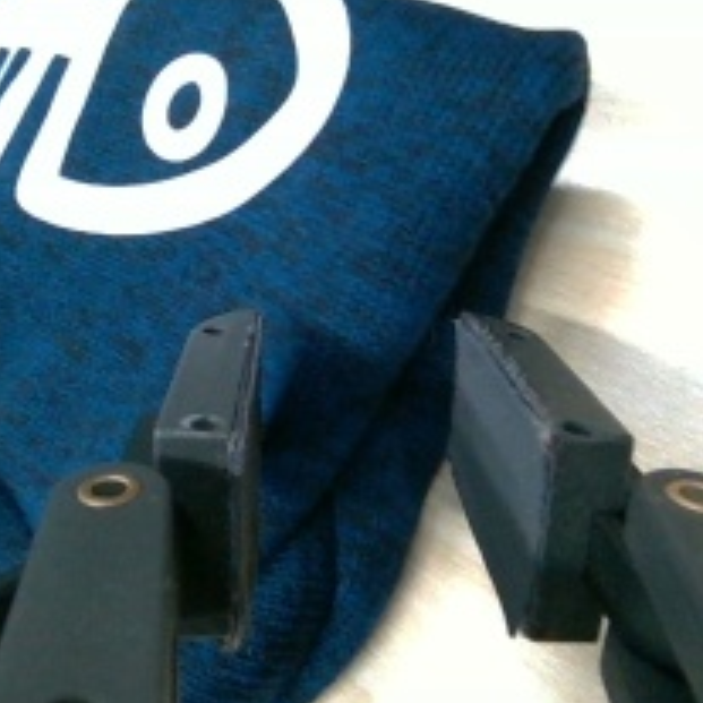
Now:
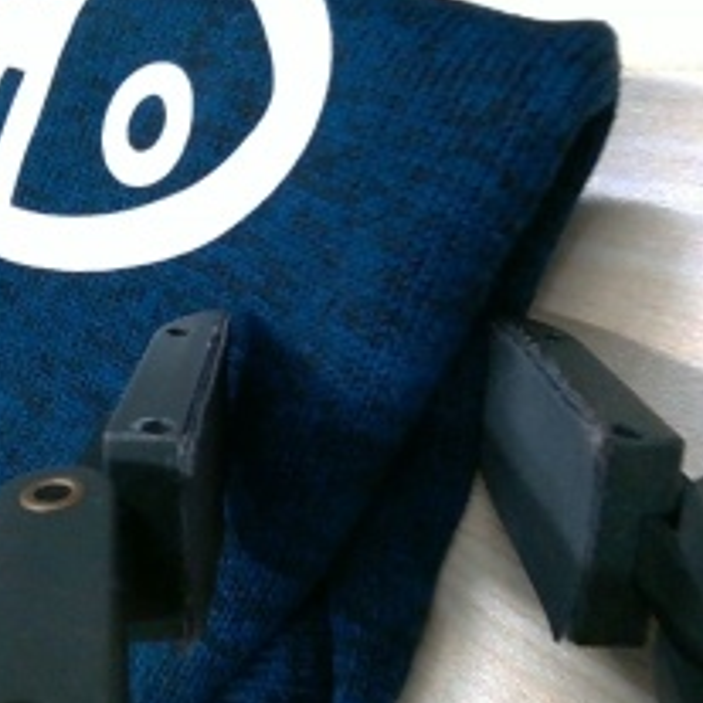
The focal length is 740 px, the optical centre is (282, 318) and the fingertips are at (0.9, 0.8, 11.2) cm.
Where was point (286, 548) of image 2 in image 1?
[300, 464]
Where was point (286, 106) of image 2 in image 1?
[308, 92]
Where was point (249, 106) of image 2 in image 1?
[276, 92]
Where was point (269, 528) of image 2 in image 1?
[286, 449]
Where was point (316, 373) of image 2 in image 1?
[327, 313]
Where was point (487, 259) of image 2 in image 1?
[475, 221]
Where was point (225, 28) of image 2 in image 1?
[257, 26]
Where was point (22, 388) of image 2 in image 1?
[63, 338]
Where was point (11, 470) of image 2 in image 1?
[54, 409]
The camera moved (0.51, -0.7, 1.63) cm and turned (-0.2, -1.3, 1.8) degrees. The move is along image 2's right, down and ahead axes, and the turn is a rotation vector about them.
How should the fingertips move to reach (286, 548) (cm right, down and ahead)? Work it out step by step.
Same point in image 1: (300, 464)
Lens distortion: small
Without the rotation = (300, 464) rotated by (0.2, 1.3, -1.8) degrees = (321, 461)
Shift in y = 461 - 548 = -87 px
Pixels from centre = 461 - 318 = 143 px
Depth = (focal length * move down - pixels from centre * move ahead) / shift = (740 * (-0.7) - 143 * 1.63) / (-87) = (-518 - 233.09) / (-87) = -751.09 / (-87) = 8.6 cm
Right of the camera = (x - centre x) * depth / focal length = (286 - 282) * 8.6 / 740 = 0.0 cm
Down from the camera = (y - centre y) * depth / focal length = (548 - 318) * 8.6 / 740 = 2.7 cm
From the fingertips = (right, down, depth) - fingertips = (0.0, 2.7, 8.6) - (0.9, 0.8, 11.2) = (-0.9, 1.9, -2.6) cm
Between the fingers? maybe
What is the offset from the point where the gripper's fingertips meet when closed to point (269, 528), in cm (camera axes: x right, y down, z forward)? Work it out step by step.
Same point in image 1: (286, 449)
Lens distortion: small
Without the rotation = (286, 449) rotated by (0.2, 1.3, -1.8) degrees = (307, 446)
Shift in y = 446 - 528 = -82 px
Pixels from centre = 446 - 318 = 128 px
Depth = (focal length * move down - pixels from centre * move ahead) / shift = (740 * (-0.7) - 128 * 1.63) / (-82) = (-518 - 208.64) / (-82) = -726.64 / (-82) = 8.9 cm
Right of the camera = (x - centre x) * depth / focal length = (269 - 282) * 8.9 / 740 = -0.2 cm
Down from the camera = (y - centre y) * depth / focal length = (528 - 318) * 8.9 / 740 = 2.5 cm
From the fingertips = (right, down, depth) - fingertips = (-0.2, 2.5, 8.9) - (0.9, 0.8, 11.2) = (-1.1, 1.7, -2.3) cm
Between the fingers? maybe
